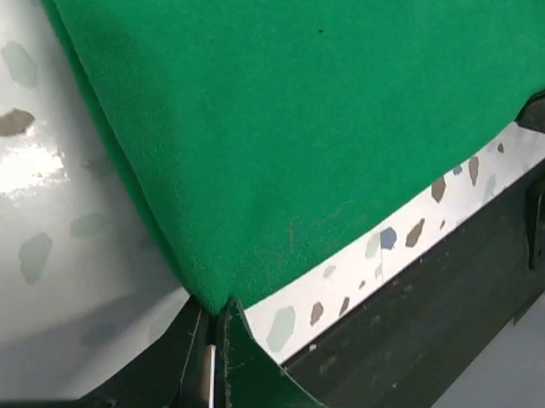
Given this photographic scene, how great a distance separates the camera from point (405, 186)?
21.2 centimetres

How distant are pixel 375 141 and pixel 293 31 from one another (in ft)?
0.184

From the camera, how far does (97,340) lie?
0.145 meters

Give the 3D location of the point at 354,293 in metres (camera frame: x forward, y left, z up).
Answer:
(0.239, -0.040, -0.044)

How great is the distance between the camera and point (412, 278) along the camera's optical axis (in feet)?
0.892

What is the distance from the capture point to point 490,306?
35.2 cm

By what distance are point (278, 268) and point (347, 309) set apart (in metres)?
0.083

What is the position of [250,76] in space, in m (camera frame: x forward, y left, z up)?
(0.155, 0.007, 0.040)

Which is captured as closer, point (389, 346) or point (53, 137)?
point (53, 137)

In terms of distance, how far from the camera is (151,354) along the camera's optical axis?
93mm

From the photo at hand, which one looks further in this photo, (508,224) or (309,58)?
(508,224)

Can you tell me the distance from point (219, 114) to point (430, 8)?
11.6cm

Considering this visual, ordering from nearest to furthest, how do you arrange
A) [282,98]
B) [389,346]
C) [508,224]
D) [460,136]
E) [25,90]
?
[25,90], [282,98], [460,136], [389,346], [508,224]

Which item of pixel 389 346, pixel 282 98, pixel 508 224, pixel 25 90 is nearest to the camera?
pixel 25 90

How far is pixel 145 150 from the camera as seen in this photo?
13.4 centimetres

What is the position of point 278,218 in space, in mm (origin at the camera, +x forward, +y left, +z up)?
(166, -2, -5)

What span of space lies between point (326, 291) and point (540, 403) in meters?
0.415

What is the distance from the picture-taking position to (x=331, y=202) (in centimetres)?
18.2

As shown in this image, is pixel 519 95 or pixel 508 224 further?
pixel 508 224

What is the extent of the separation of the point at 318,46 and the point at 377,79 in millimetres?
33

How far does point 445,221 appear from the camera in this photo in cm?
28.9

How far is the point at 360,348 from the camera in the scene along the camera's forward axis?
248mm
